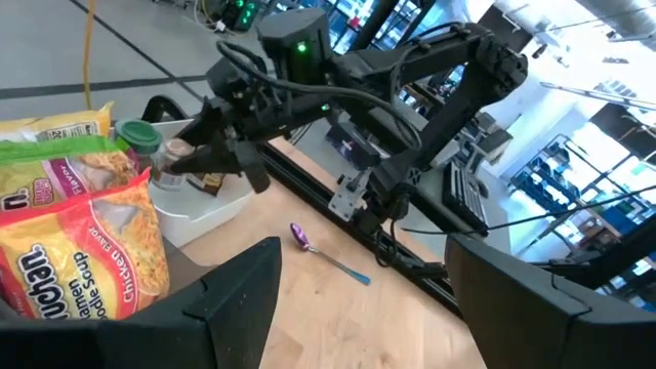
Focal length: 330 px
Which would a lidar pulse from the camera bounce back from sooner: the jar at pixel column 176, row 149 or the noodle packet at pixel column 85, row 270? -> The noodle packet
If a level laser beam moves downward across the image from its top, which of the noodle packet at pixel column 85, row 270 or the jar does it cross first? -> The jar
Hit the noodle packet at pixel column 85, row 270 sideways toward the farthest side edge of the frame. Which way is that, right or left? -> Right
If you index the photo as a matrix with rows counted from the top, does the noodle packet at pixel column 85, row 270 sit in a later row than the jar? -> Yes
